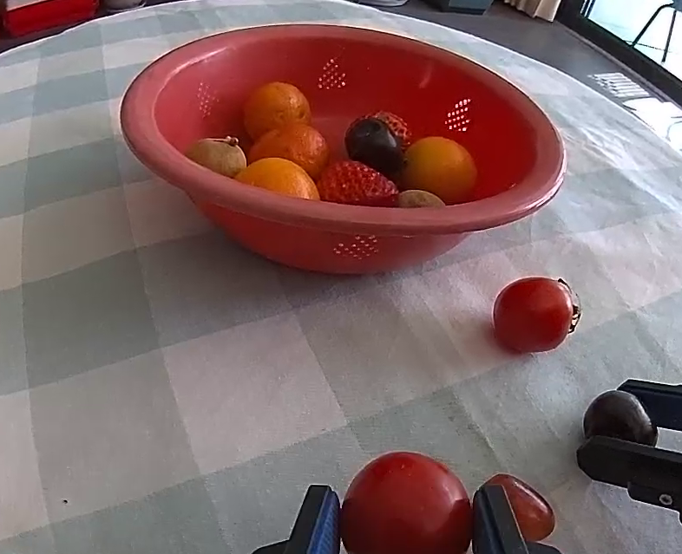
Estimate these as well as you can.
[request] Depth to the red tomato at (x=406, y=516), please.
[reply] Estimated at 10.7 cm.
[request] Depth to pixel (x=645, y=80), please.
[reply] Estimated at 220.5 cm.
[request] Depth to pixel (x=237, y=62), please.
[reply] Estimated at 29.4 cm.
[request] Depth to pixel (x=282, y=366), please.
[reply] Estimated at 20.3 cm.
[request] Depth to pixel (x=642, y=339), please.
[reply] Estimated at 23.8 cm.
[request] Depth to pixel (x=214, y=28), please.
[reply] Estimated at 45.2 cm.
